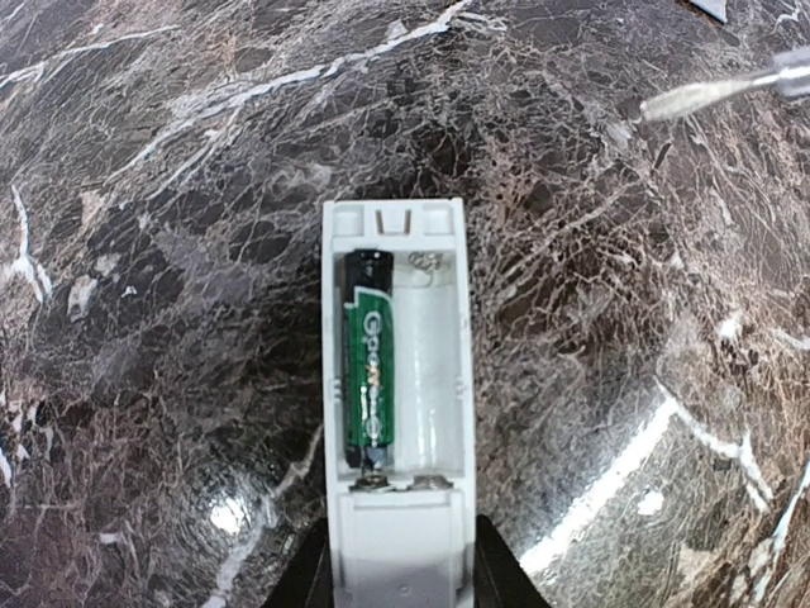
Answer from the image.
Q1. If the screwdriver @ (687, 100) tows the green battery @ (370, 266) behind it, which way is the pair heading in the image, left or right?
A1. right

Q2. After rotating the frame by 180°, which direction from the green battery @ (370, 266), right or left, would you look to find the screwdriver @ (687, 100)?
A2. left

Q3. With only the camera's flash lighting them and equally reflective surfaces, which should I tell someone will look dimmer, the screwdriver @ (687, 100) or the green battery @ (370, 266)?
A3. the screwdriver

